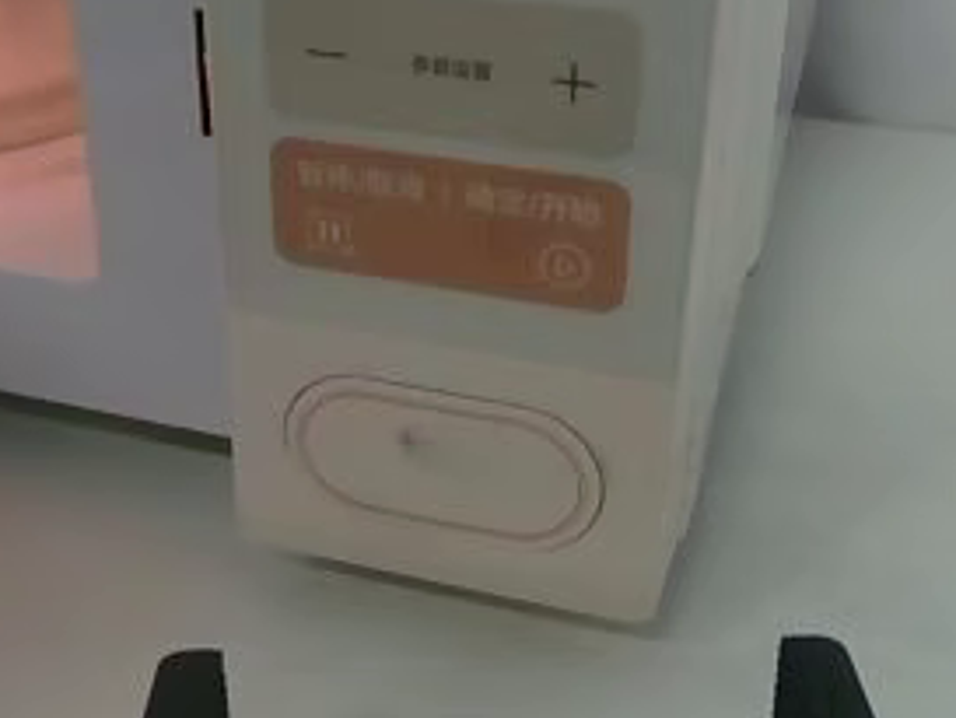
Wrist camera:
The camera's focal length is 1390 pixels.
> What is the maximum extent of the orange key?
~5.9 cm
> Okay, and how long is the button?
~5.7 cm
> Can you tell how far the button is from the camera?
~24.1 cm
